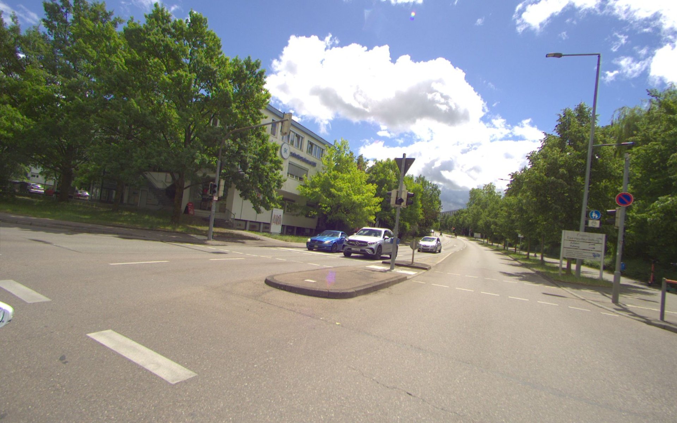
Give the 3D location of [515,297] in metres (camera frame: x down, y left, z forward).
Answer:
(2.05, -4.89, 9.70)

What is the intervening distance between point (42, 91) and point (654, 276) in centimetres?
3573

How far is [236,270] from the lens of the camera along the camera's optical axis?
28.7 ft

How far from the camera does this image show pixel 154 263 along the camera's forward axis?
8.56 m

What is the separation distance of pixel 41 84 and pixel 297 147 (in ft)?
67.1

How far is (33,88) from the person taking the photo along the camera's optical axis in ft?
66.7

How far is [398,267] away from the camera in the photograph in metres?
14.8

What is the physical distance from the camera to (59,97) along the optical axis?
824 inches

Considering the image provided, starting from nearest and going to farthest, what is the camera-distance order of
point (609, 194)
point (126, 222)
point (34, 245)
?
point (34, 245) < point (609, 194) < point (126, 222)

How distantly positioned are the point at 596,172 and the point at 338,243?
13383 mm

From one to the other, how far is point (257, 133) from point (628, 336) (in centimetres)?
2018

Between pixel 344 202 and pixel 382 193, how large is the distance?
15186 mm

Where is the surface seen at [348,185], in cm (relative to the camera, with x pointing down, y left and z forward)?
(-326, -84, 3339)

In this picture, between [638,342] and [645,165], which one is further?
[645,165]

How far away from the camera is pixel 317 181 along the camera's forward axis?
1367 inches

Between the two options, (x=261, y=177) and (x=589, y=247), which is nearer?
(x=589, y=247)

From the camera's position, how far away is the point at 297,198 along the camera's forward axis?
3797cm

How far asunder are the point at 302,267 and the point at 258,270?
2125 mm

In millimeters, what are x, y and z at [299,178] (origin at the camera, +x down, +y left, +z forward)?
(-4192, 4166, 36133)

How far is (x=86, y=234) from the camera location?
13.9m

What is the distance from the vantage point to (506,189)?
19330mm

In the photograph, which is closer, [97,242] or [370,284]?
[370,284]

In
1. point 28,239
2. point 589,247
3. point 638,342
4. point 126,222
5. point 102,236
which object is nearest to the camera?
point 638,342
